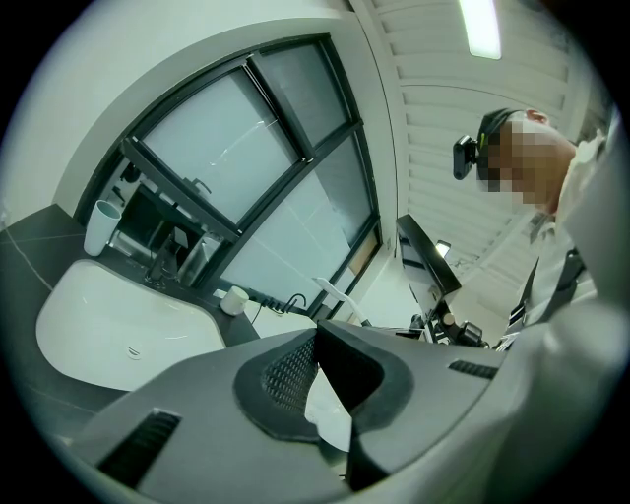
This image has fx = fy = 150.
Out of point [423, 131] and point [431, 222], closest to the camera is point [423, 131].
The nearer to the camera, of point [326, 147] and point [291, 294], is point [326, 147].
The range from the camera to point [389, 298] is 3017 mm.
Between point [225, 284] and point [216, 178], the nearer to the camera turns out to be point [216, 178].
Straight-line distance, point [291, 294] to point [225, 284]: 838 mm.
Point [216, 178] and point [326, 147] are 902 mm apart.
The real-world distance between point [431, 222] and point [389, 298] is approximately 1844 mm.
